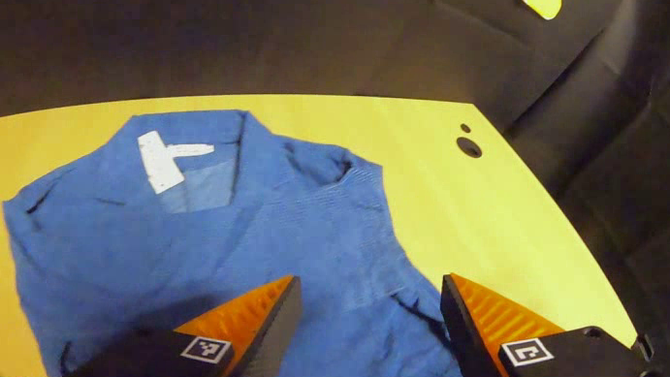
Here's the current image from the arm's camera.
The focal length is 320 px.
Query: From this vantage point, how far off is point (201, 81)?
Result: ~37.4 centimetres
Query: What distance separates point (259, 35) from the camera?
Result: ~33.4 centimetres
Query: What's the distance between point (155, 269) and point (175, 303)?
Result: ~4.1 centimetres
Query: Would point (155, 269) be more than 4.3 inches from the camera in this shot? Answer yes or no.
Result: yes
